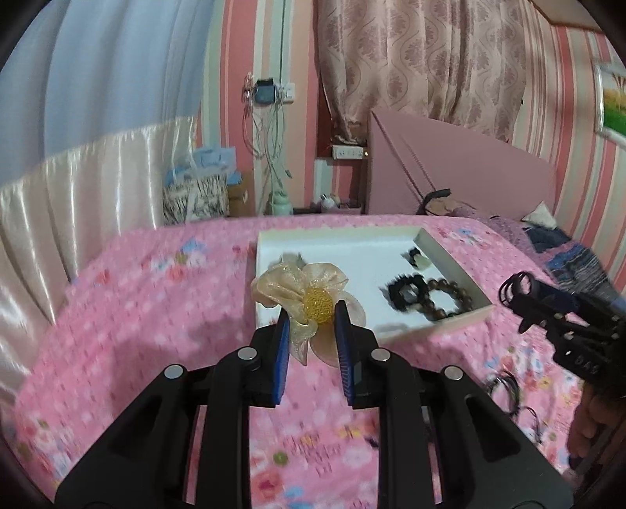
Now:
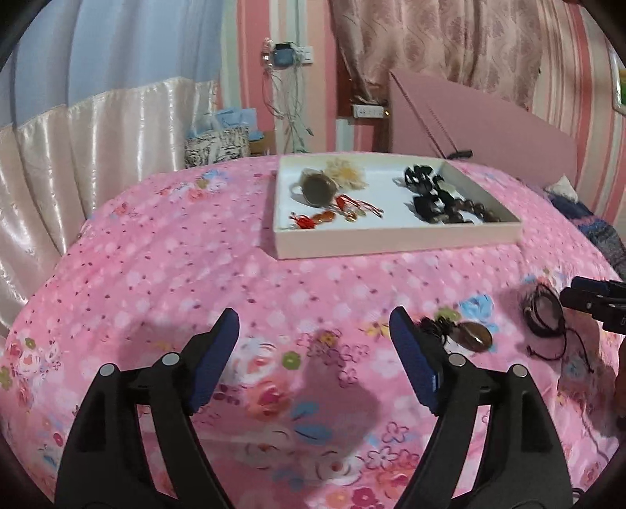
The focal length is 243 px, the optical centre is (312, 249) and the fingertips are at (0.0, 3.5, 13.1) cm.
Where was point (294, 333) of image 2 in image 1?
[280, 436]
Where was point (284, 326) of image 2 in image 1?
[272, 431]
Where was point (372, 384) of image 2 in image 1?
[343, 474]
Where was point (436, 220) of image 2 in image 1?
[408, 309]
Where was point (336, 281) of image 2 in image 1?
[314, 387]
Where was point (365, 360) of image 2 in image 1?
[337, 456]
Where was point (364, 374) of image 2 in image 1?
[337, 467]
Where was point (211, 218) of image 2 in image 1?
[194, 308]
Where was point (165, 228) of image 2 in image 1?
[150, 314]
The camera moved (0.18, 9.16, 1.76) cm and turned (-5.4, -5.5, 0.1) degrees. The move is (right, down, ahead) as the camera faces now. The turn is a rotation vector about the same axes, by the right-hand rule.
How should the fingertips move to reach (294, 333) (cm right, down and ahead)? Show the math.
In image 1: (280, 436)
Lens distortion: too large to triangulate
Depth by eye ≈ 17.0 cm
Right of the camera ≈ -1.4 cm
Down from the camera ≈ 6.1 cm
Offset = (right, down, depth) − fingertips = (-1.4, 6.1, 17.0) − (0.0, 3.5, 13.1) = (-1.4, 2.6, 3.9) cm
Between the fingers? no
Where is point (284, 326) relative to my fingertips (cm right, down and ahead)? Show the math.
In image 1: (272, 431)
Lens distortion: too large to triangulate
Depth by eye ≈ 17.5 cm
Right of the camera ≈ -2.2 cm
Down from the camera ≈ 5.8 cm
Offset = (right, down, depth) − fingertips = (-2.2, 5.8, 17.5) − (0.0, 3.5, 13.1) = (-2.2, 2.3, 4.4) cm
Between the fingers? no
